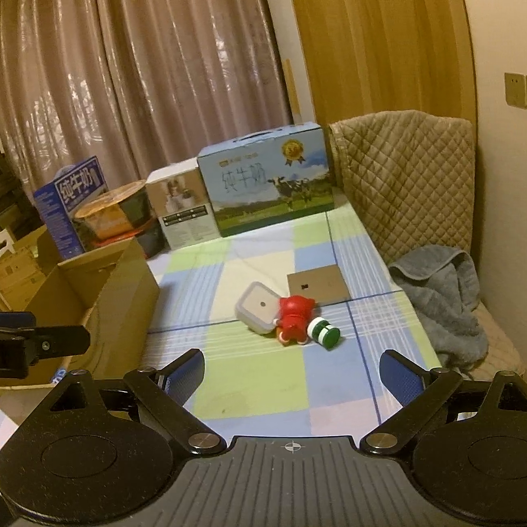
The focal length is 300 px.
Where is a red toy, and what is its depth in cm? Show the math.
Position in the image: (296, 310)
Endpoints: (294, 339), (297, 295)
Apparent size = √((297 − 294)² + (339 − 295)²) = 44 px
True size ≈ 6.3 cm
Depth = focal length × true size / apparent size = 300 × 6.3 / 44 = 43.0 cm
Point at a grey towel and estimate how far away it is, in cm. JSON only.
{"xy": [438, 277], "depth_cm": 76.4}
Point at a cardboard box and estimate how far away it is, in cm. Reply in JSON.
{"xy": [105, 290], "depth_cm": 37.3}
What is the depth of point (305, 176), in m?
0.64
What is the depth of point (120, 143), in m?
1.36
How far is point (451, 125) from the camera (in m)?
0.66
